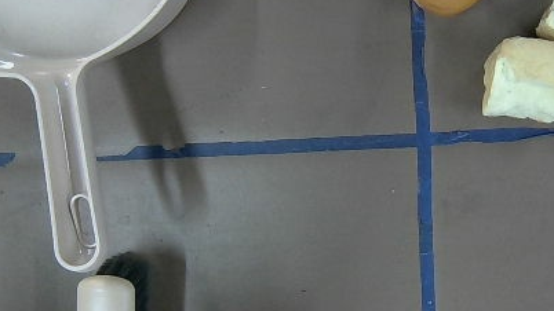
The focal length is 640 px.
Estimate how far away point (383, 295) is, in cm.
47.7
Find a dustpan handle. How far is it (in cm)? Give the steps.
Location: (65, 135)
Endpoints: (53, 75), (85, 272)
Span in pixels = √((85 - 53)² + (272 - 75)²) = 200 px
Actual span ≈ 12.7 cm
Distance = focal length × actual span / span in pixels = 640 × 12.7 / 200 = 40.6 cm
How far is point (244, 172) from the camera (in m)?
0.47
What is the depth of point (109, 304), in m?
0.43
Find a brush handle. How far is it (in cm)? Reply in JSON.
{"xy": [105, 297], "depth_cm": 42.6}
